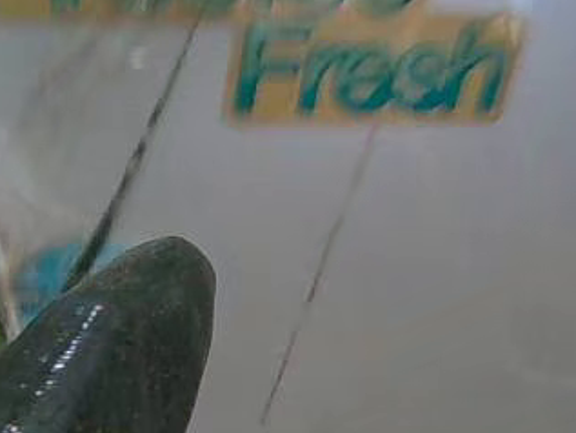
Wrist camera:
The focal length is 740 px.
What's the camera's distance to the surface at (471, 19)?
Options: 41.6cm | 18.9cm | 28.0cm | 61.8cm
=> 28.0cm
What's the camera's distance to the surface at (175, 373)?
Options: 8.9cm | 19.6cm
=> 8.9cm
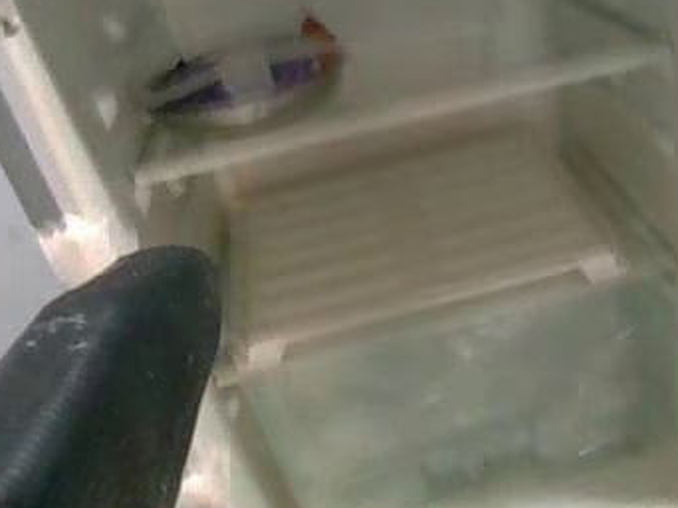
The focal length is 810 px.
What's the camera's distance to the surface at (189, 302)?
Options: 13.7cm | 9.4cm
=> 9.4cm
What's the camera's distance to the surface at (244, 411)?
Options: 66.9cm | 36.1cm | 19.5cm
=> 66.9cm
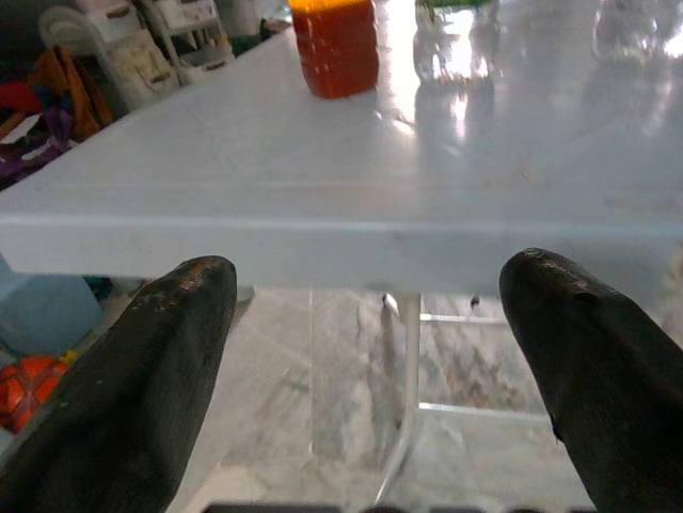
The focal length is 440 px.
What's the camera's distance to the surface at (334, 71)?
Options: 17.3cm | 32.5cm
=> 32.5cm
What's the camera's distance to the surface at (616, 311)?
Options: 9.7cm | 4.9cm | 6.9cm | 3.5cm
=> 6.9cm
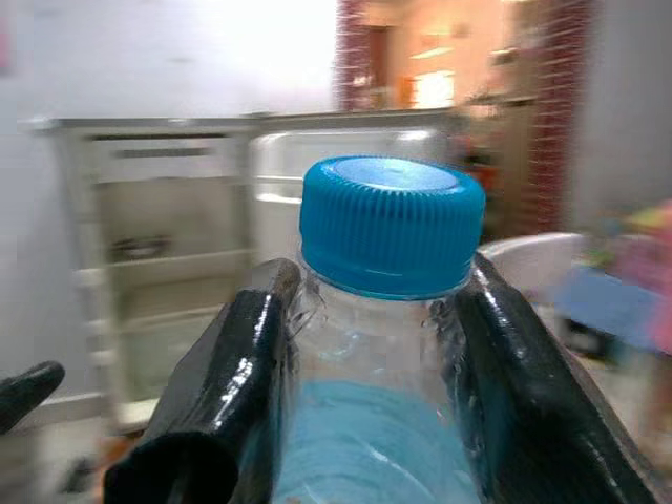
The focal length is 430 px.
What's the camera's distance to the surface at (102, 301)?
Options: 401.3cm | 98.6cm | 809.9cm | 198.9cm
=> 98.6cm
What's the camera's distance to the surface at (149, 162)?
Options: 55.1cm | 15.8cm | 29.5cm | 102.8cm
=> 102.8cm
